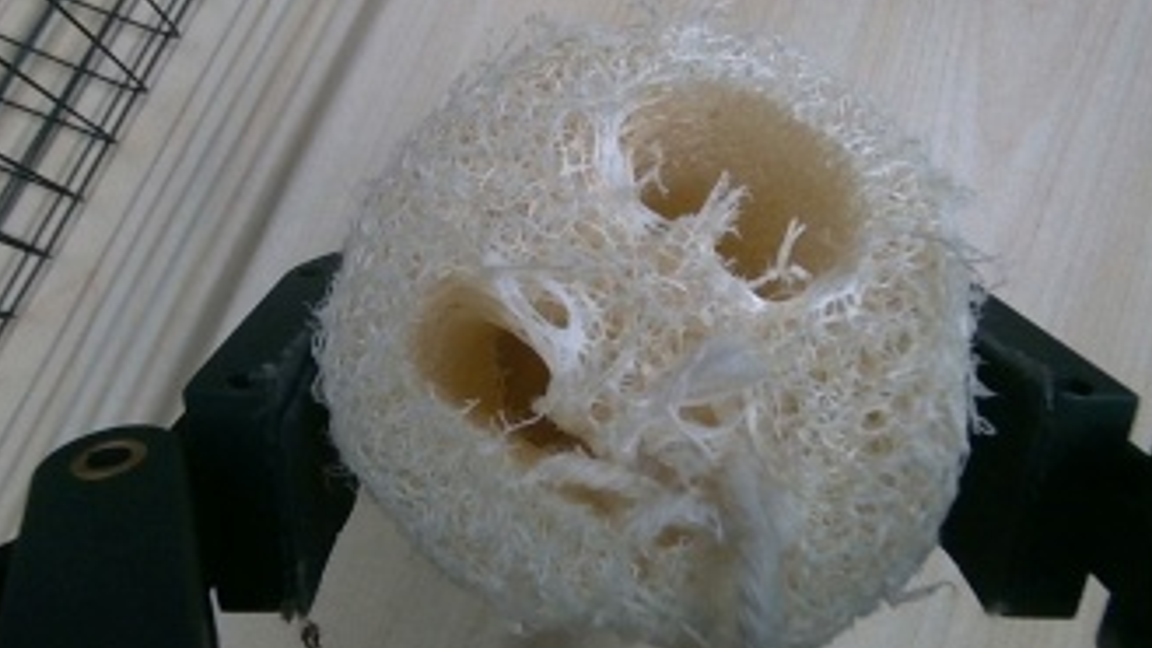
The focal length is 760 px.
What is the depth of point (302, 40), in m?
0.166
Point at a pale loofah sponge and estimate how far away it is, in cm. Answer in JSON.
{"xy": [646, 362], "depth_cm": 6.6}
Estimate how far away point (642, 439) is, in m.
0.063
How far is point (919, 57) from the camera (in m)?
0.171
